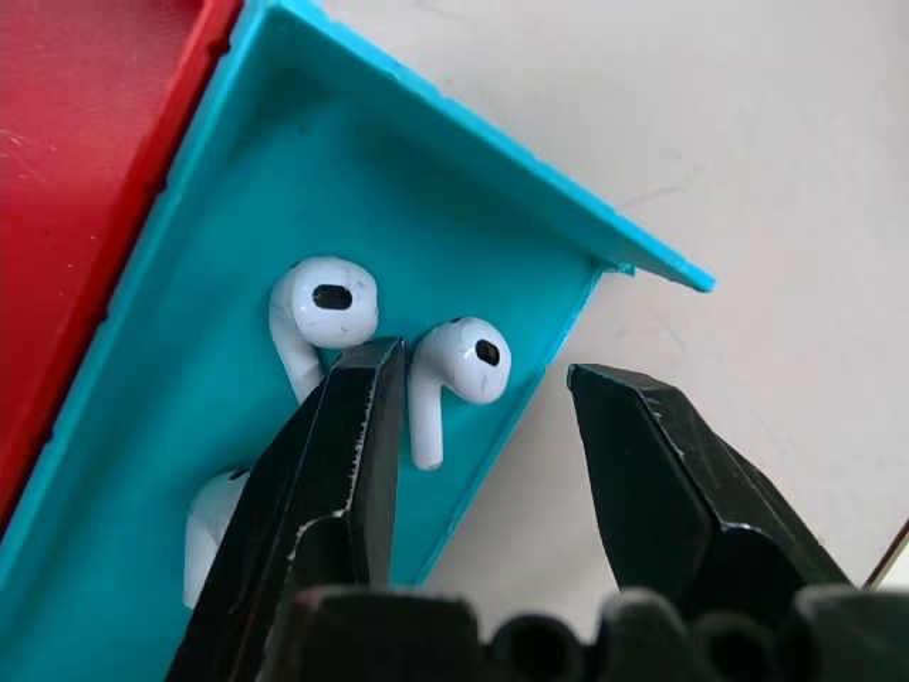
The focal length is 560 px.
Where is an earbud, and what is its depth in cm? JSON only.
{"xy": [323, 306], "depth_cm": 8.9}
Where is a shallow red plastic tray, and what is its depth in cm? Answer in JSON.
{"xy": [105, 78], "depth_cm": 8.3}
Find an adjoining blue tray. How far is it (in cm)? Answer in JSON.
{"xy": [320, 149], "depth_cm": 9.1}
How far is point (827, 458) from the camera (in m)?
0.151
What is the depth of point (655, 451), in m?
0.071
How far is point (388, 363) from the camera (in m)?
0.087
